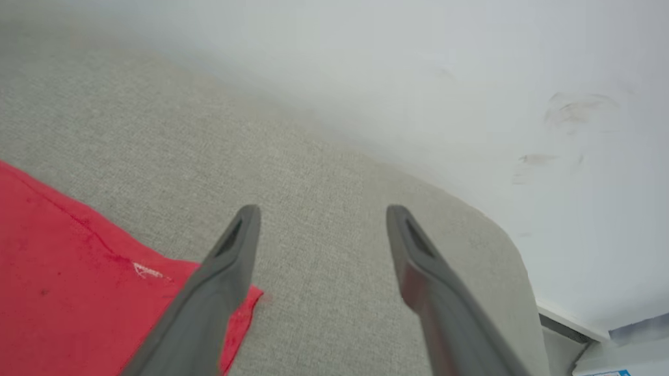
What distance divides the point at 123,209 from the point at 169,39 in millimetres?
423

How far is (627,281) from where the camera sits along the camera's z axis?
2.085 ft

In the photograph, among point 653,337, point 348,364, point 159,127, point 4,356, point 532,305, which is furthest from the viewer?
point 653,337

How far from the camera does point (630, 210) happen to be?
52.8cm

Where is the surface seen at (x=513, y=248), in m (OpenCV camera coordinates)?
(0.226, 0.076, 0.408)

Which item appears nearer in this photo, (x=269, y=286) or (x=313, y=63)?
(x=269, y=286)

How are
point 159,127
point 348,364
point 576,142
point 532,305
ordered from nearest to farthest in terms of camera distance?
1. point 348,364
2. point 159,127
3. point 532,305
4. point 576,142

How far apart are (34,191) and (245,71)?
1.275ft

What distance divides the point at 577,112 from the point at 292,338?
1.566ft

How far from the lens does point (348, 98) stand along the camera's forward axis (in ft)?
1.691

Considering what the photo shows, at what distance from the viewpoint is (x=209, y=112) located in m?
0.317

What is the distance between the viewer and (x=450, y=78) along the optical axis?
1.501 ft

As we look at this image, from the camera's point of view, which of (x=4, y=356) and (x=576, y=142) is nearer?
(x=4, y=356)

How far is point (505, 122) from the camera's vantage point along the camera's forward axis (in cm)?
48.1

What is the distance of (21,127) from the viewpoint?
0.221 metres

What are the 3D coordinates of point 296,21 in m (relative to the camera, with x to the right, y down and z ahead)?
(-0.055, -0.239, 0.454)

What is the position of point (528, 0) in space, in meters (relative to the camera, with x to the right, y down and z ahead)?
(0.226, -0.219, 0.376)

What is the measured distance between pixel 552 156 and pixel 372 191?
1.101 feet

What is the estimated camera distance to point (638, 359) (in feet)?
2.158

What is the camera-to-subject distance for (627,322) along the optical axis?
71.9 cm

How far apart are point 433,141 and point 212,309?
511 millimetres

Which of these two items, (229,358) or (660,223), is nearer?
(229,358)

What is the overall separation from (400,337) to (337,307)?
58 millimetres
